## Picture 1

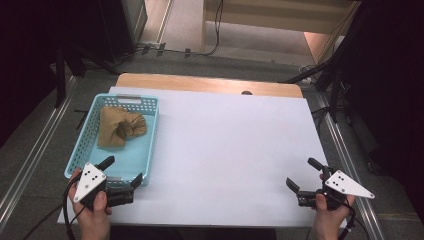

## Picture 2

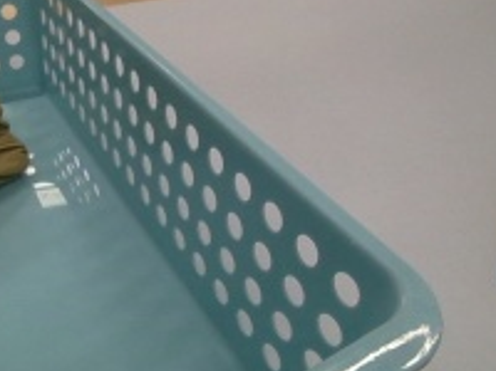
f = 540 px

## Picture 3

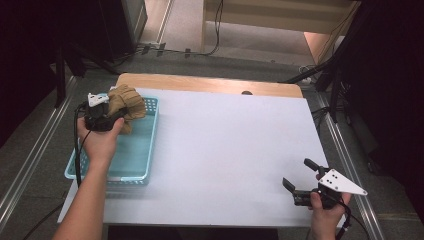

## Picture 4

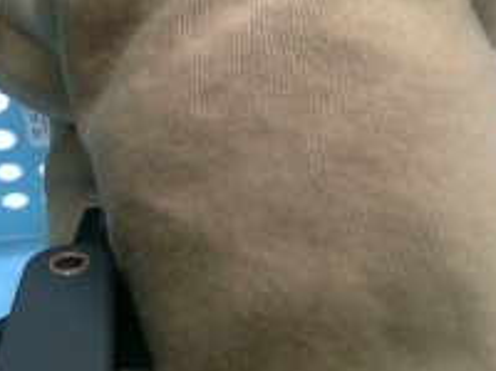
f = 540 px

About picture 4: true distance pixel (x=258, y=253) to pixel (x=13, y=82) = 7 cm
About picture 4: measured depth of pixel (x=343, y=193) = 7 cm
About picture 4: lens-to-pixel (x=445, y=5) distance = 7 cm
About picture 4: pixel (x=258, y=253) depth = 7 cm
